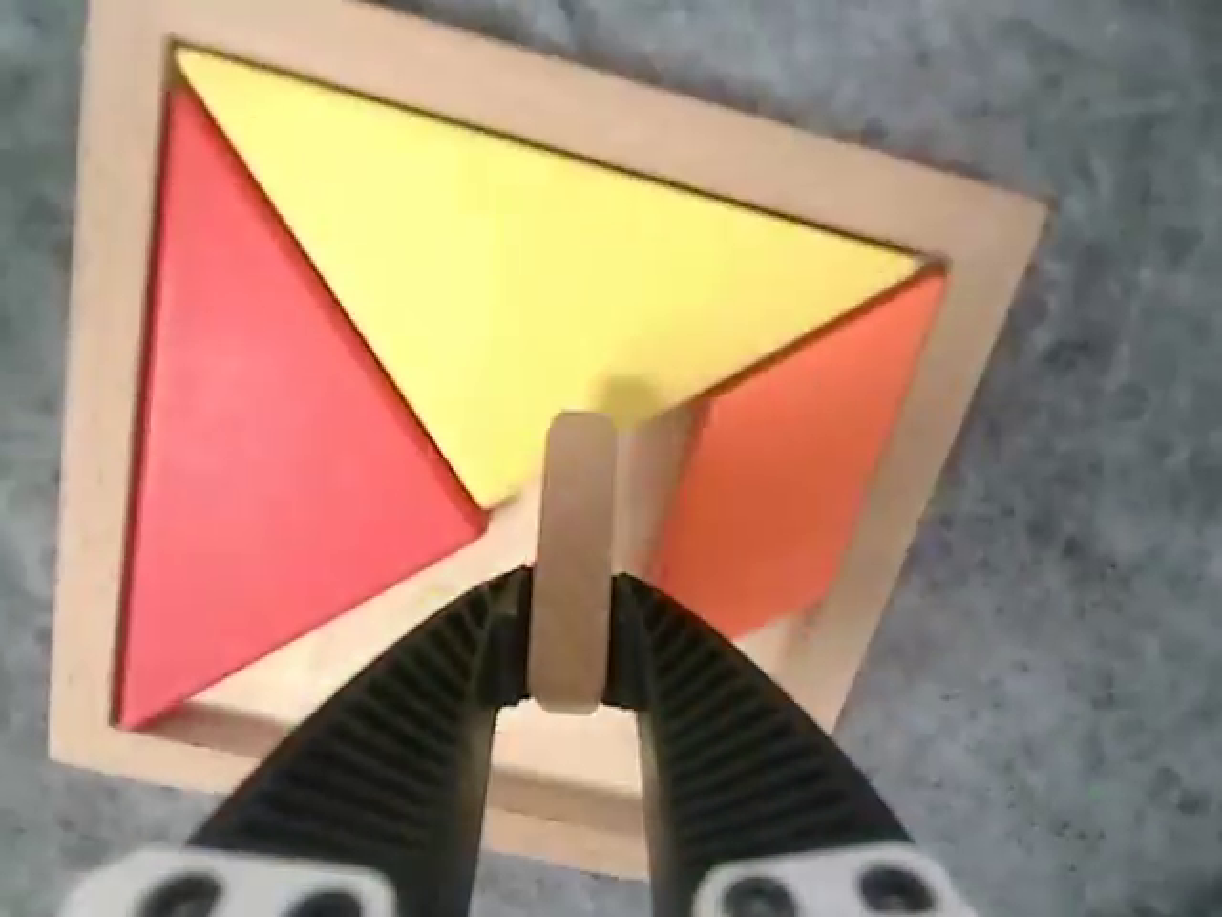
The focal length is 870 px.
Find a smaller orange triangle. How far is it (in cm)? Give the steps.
Pixel: (783, 497)
Edges: (706, 408), (872, 470)
Size in pixels = √((872 − 706)² + (470 − 408)²) = 177 px
True size ≈ 2.6 cm
Distance = focal length × true size ÷ size in pixels = 870 × 2.6 ÷ 177 = 12.8 cm
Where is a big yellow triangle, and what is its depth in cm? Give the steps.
Pixel: (556, 251)
Edges: (458, 474), (551, 150)
Size in pixels = √((551 − 458)² + (474 − 150)²) = 337 px
True size ≈ 4.7 cm
Distance = focal length × true size ÷ size in pixels = 870 × 4.7 ÷ 337 = 12.1 cm
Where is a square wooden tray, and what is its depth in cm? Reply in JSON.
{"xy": [575, 113], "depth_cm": 11.1}
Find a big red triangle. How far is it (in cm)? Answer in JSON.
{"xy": [270, 461], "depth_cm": 12.7}
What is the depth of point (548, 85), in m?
0.110
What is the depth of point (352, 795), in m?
0.083
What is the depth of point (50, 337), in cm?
12.9
